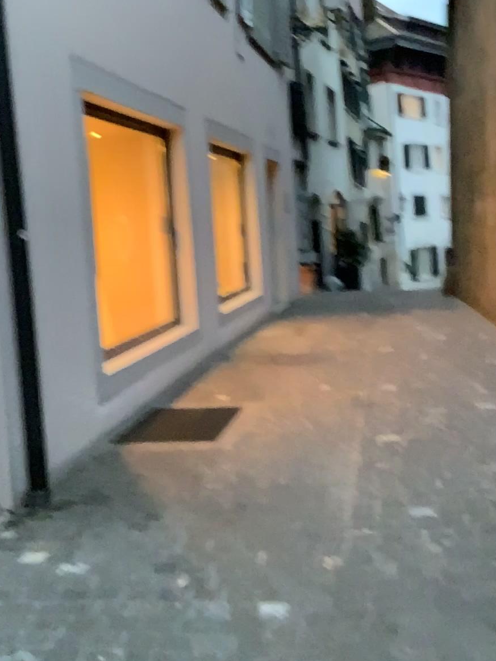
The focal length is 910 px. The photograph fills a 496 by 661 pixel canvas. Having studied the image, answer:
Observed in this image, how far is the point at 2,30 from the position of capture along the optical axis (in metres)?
3.95

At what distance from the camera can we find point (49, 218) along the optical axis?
13.9ft

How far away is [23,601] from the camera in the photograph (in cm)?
323

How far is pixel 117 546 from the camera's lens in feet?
12.3

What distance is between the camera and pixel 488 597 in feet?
10.0

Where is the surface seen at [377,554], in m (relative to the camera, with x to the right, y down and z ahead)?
(0.49, 0.85, 3.51)

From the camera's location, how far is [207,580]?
3357 mm

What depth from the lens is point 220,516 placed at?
4048 mm

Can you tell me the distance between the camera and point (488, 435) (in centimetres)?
502

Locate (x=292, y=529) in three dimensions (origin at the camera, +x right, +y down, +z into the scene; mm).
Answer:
(185, 827, 3847)

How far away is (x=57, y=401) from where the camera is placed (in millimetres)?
4412
